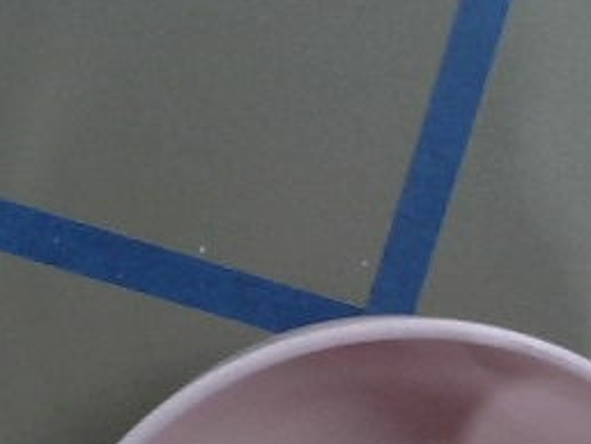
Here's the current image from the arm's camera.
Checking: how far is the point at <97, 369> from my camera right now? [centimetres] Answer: 22
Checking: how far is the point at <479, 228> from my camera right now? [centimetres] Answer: 22
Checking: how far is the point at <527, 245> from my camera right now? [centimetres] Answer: 22
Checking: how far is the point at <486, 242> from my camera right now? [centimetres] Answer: 22
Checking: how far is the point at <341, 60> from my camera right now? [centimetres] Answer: 21
